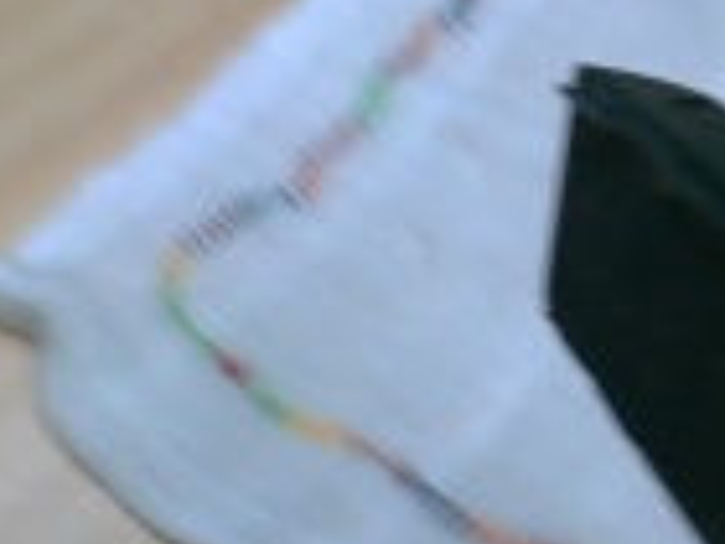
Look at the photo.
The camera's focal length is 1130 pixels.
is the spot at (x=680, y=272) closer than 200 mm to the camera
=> Yes
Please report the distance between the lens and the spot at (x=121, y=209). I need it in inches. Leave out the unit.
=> 8.9
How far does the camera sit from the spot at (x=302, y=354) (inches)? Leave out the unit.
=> 8.3
